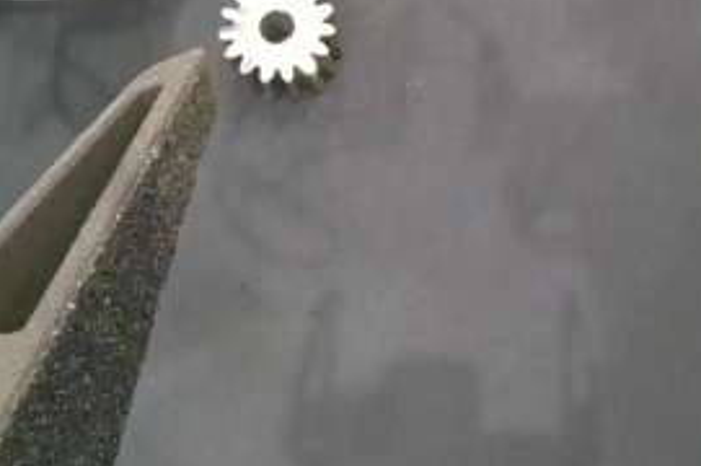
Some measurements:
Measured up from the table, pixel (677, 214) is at 0.0 cm.
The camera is 37.6 cm above the table.
